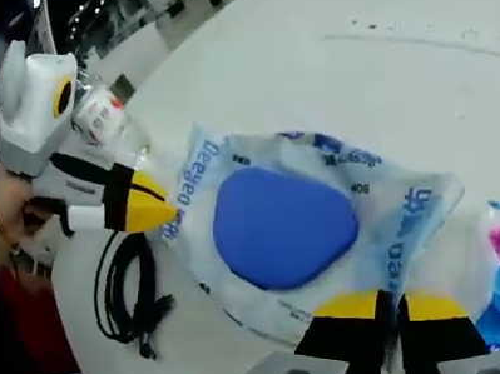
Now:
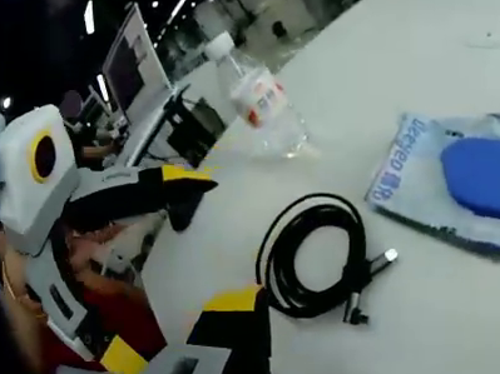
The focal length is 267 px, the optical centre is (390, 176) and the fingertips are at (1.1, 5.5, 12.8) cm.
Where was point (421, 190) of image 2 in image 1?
[197, 232]
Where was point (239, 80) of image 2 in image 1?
[82, 99]
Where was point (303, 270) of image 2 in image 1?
[127, 294]
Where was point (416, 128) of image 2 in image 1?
[207, 152]
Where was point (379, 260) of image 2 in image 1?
[161, 303]
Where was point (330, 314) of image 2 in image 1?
[134, 343]
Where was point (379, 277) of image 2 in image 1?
[166, 318]
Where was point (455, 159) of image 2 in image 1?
[227, 198]
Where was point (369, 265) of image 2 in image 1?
[153, 307]
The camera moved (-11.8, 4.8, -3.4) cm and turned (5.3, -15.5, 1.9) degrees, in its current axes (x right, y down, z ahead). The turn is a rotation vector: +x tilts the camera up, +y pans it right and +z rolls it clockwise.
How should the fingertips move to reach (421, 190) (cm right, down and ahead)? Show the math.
Match in image 1: (197, 232)
Lens distortion: too large to triangulate
Depth by eye ≈ 21.3 cm
Right of the camera = (x − centre x) × depth / focal length = (421 − 390) × 21.3 / 267 = 2.5 cm
Down from the camera = (y − centre y) × depth / focal length = (190 − 176) × 21.3 / 267 = 1.1 cm
From the fingertips = (right, down, depth) − fingertips = (2.5, 1.1, 21.3) − (1.1, 5.5, 12.8) = (1.4, -4.4, 8.5) cm
Between the fingers? no
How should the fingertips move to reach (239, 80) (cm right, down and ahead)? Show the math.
Match in image 1: (82, 99)
Lens distortion: too large to triangulate
Depth by eye ≈ 23.3 cm
Right of the camera ≈ -15.7 cm
Down from the camera ≈ -10.1 cm
From the fingertips = (right, down, depth) − fingertips = (-15.7, -10.1, 23.3) − (1.1, 5.5, 12.8) = (-16.8, -15.6, 10.5) cm
Between the fingers? no
